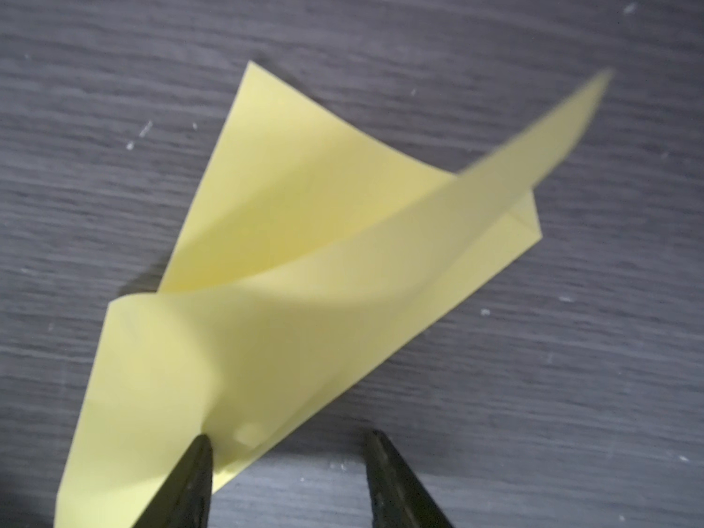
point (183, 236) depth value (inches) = 2.9
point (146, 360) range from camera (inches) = 3.1
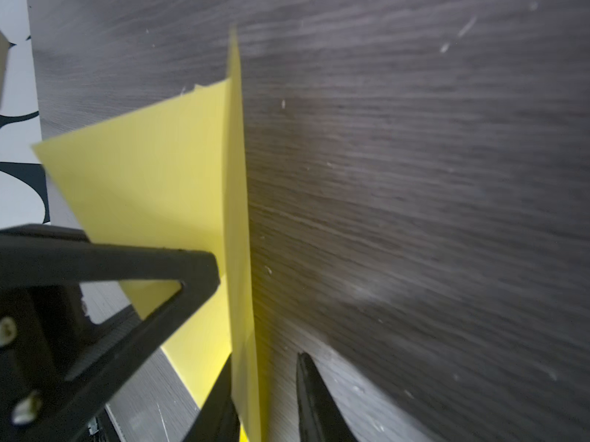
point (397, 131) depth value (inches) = 3.2
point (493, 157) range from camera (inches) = 2.7
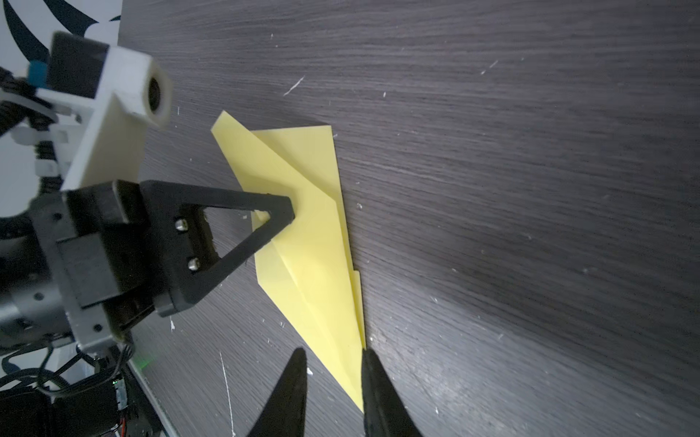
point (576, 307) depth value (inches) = 4.3
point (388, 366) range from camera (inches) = 6.1
